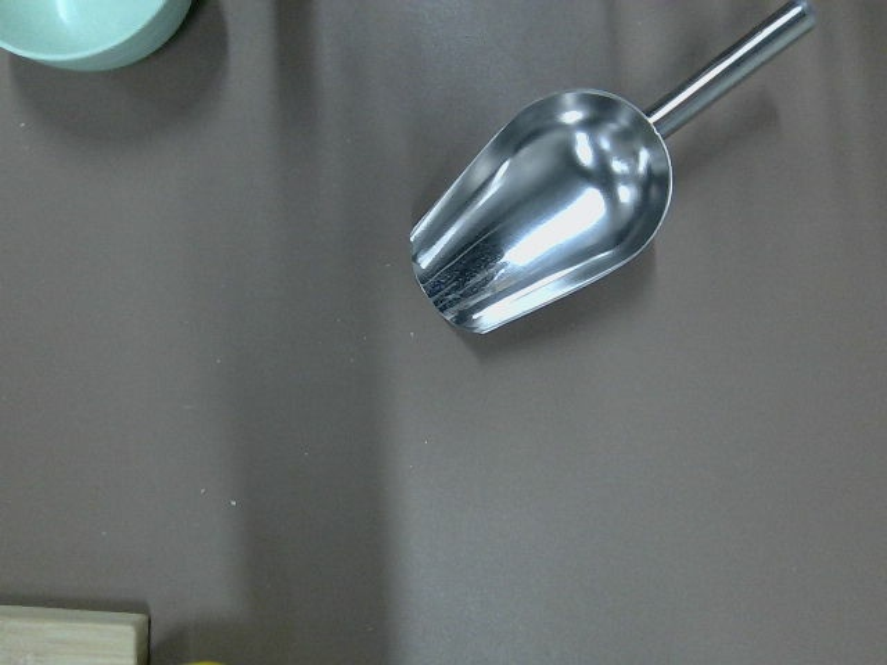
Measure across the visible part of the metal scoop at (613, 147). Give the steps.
Physical span ≈ 8.2 cm
Edges: (559, 93), (668, 202)
Span in pixels = sqrt((668 - 559)^2 + (202 - 93)^2) = 154 px
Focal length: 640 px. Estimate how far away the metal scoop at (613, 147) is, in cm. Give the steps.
Depth = focal length * physical span / span in pixels = 640 * 8.2 / 154 = 34.1 cm
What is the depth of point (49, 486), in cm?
38.5
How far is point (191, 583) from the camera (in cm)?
37.9
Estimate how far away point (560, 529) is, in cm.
37.1
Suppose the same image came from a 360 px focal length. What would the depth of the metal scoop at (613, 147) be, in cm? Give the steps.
Depth = focal length * physical span / span in pixels = 360 * 8.2 / 154 = 19.2 cm
